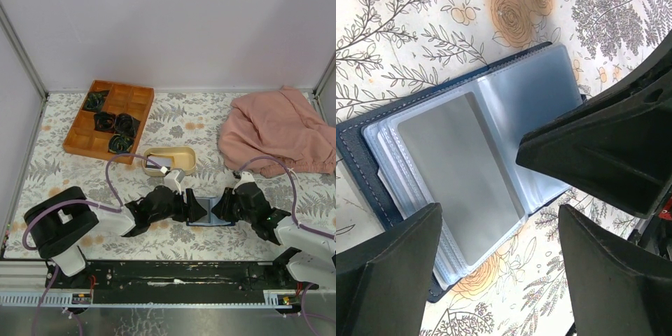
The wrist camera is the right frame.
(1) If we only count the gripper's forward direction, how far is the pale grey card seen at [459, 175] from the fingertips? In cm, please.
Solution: Roughly 2.3 cm.
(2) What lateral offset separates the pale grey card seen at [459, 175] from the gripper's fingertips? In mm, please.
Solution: I'd say 23 mm to the left.
